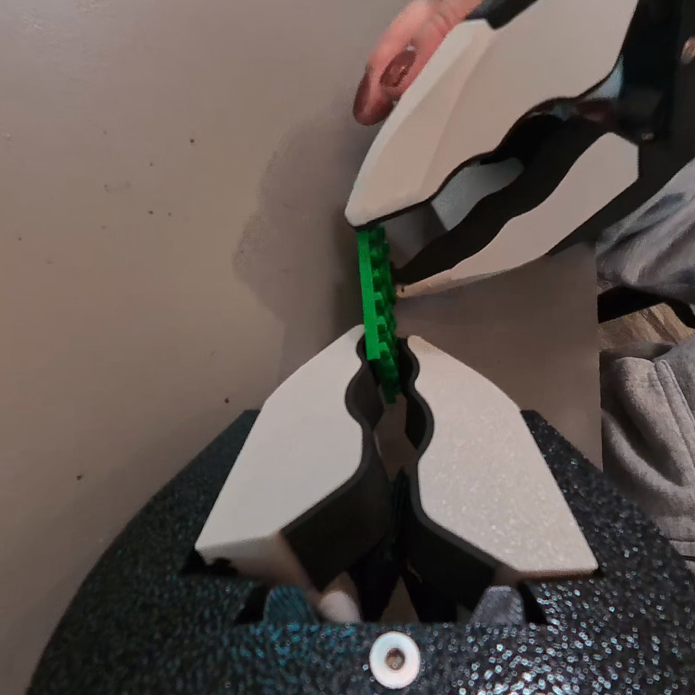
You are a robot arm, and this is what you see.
1. Identify the one closer to the camera: the spot at (212, 73) or the green studded wedge plate at (377, 296).
green studded wedge plate at (377, 296)
2. Identify the one closer to the camera: the spot at (281, 393) or the spot at (580, 489).
spot at (580, 489)
3. Identify the one closer to the camera: the spot at (290, 553) or the spot at (401, 386).
spot at (290, 553)
4. Along the viewing direction, how far away is the spot at (450, 519), in inches?
2.6
